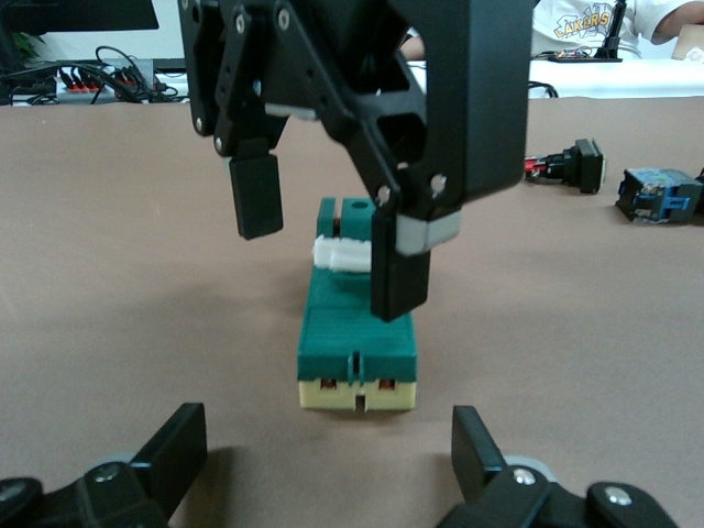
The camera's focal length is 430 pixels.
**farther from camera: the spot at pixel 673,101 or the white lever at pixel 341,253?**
the spot at pixel 673,101

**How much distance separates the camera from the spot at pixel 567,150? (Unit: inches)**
14.5 in

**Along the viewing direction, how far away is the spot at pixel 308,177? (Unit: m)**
0.390 m

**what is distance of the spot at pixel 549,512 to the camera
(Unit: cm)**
9.8 cm

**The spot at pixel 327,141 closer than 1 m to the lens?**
yep

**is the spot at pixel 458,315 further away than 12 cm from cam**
yep

